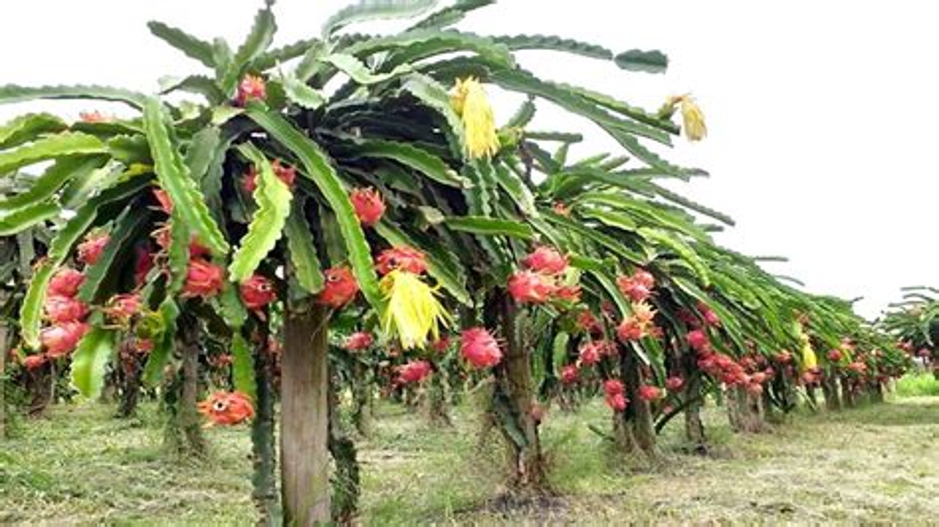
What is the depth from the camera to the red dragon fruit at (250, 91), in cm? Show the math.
Edges: (247, 73), (247, 103)
Physical span across the view ≈ 8.6 cm
Span in pixels = 103 - 73 = 30 px
Focal length ≈ 890 px
Distance from the camera = focal length × physical span / span in pixels = 890 × 8.6 / 30 = 255.1 cm
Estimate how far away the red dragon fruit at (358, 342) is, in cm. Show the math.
Edges: (344, 345), (373, 336)
Physical span across the view ≈ 12.6 cm
Span in pixels = √((373 - 344)² + (345 - 336)²) = 30 px
Distance from the camera = focal length × physical span / span in pixels = 890 × 12.6 / 30 = 373.8 cm
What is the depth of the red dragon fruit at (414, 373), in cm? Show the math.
Edges: (397, 371), (431, 371)
Physical span across the view ≈ 14.8 cm
Span in pixels = 431 - 397 = 34 px
Distance from the camera = focal length × physical span / span in pixels = 890 × 14.8 / 34 = 387.4 cm
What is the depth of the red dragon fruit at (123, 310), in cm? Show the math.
Edges: (104, 308), (142, 308)
Physical span across the view ≈ 9.3 cm
Span in pixels = 142 - 104 = 38 px
Distance from the camera = focal length × physical span / span in pixels = 890 × 9.3 / 38 = 217.8 cm
